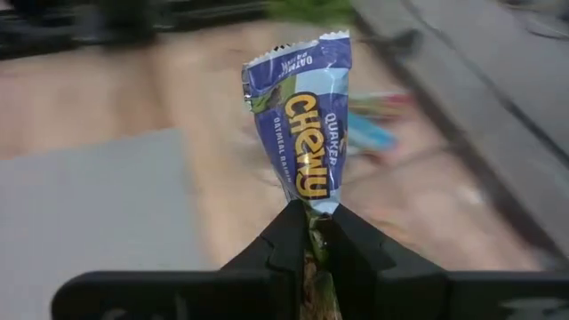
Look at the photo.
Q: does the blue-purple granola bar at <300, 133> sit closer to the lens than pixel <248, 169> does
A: yes
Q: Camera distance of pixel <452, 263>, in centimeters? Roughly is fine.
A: 31 centimeters.
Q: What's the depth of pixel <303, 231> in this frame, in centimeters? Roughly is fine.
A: Close to 8 centimeters.
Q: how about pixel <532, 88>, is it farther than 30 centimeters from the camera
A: yes
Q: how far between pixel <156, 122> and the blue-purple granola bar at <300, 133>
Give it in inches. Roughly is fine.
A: It comes to 13 inches.
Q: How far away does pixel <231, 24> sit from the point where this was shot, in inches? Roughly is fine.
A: Approximately 20 inches.
